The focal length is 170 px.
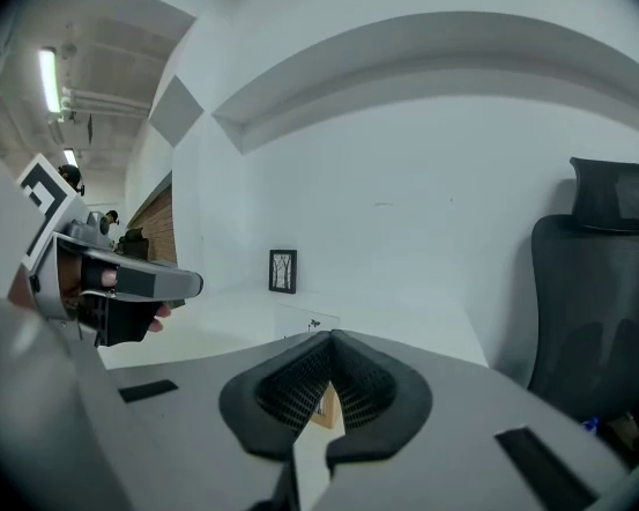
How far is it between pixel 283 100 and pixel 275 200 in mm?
388

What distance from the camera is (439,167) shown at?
340mm

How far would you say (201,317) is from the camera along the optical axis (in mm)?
445

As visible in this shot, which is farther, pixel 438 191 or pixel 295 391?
pixel 438 191

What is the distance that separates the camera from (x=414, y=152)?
0.363 meters

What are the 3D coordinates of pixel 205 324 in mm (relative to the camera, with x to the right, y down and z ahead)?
(-304, 184, 411)

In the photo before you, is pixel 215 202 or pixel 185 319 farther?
pixel 215 202

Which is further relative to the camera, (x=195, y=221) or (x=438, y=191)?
(x=195, y=221)

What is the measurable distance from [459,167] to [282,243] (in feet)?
1.933

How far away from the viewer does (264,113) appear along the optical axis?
1.895 feet

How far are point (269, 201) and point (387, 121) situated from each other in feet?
1.557

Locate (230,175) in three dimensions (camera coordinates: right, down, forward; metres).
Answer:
(-0.370, -0.324, 0.641)

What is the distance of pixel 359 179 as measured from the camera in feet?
1.477

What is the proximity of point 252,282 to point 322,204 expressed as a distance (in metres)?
0.455

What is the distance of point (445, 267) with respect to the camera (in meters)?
0.378

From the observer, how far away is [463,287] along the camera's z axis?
35.9cm

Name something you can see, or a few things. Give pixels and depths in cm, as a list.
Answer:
- card (310,324): 19.8 cm

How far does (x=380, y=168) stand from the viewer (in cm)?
41.5
